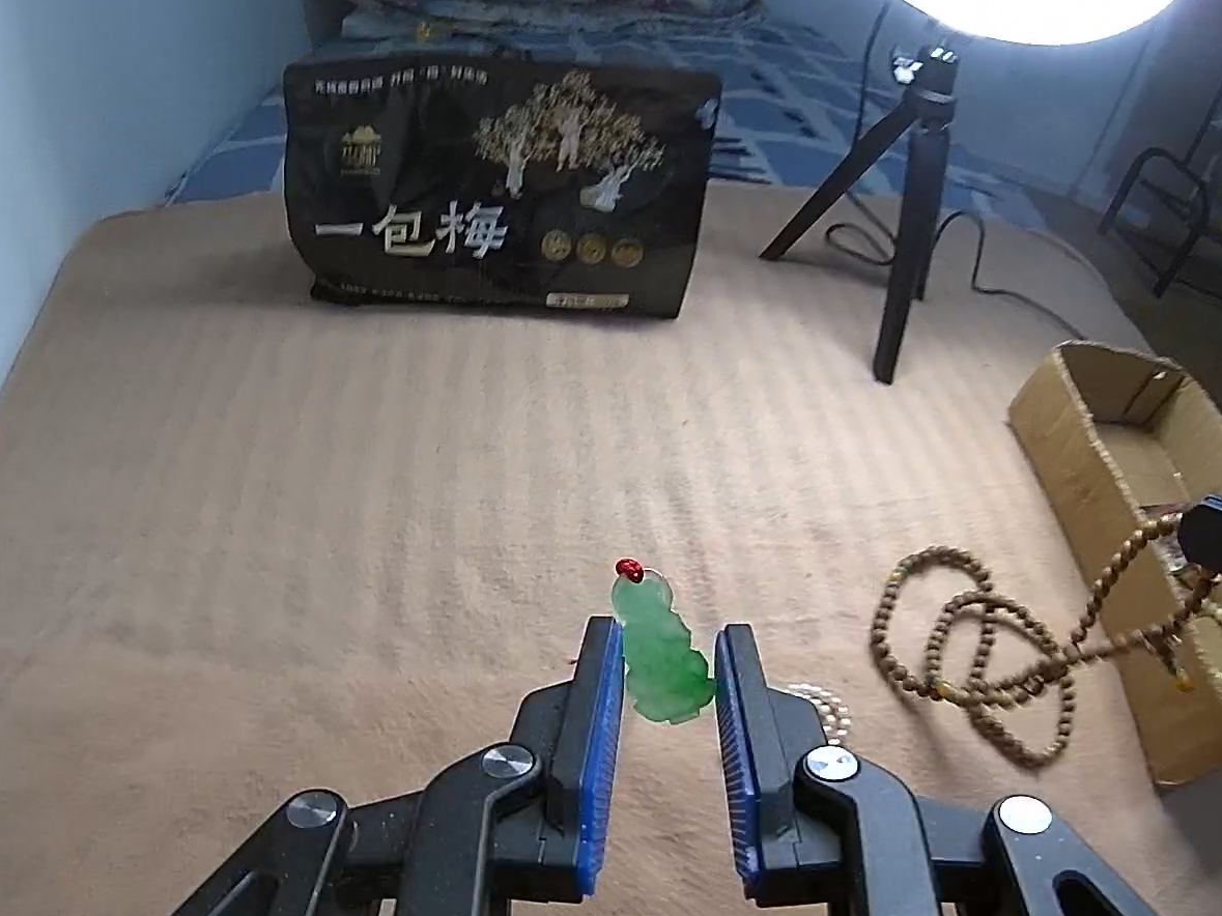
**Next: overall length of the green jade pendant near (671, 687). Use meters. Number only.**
0.033

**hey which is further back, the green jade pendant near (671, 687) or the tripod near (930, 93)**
tripod

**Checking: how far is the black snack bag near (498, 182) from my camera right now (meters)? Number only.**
0.305

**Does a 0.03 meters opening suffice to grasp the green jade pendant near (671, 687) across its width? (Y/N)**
Y

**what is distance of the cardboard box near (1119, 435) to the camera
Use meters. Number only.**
0.374

